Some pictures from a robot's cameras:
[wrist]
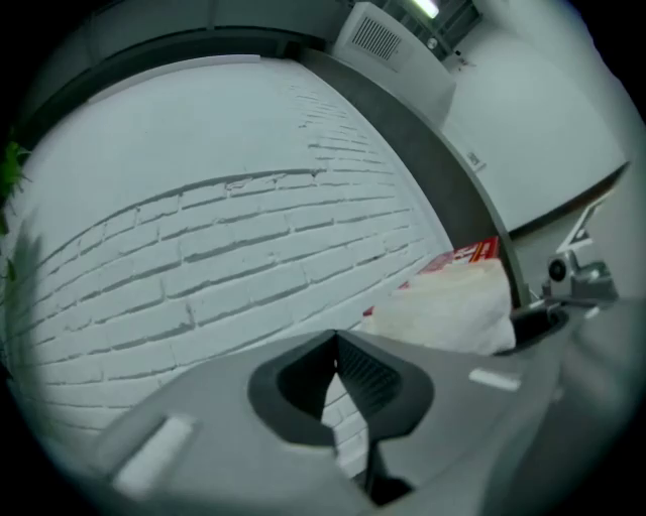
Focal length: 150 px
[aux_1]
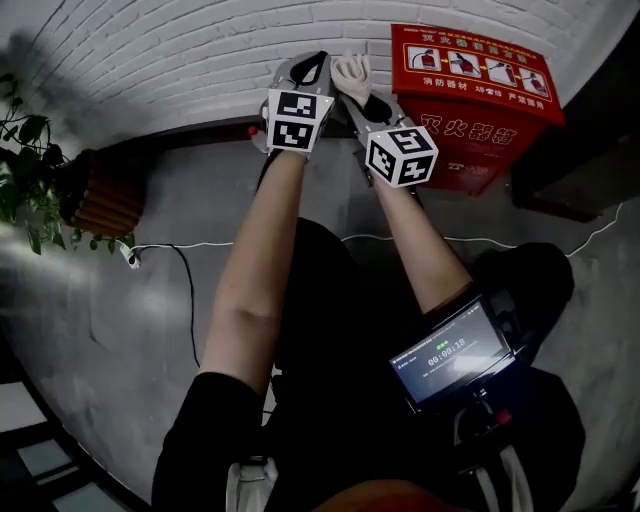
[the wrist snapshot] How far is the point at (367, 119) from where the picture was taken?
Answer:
Approximately 65.4 cm.
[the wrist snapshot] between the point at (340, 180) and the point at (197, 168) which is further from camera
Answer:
The point at (340, 180).
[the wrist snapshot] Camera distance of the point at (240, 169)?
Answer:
Approximately 33.4 cm.
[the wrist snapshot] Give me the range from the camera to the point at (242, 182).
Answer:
Approximately 32.9 cm.
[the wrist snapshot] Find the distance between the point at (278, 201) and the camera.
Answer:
Approximately 35.0 cm.
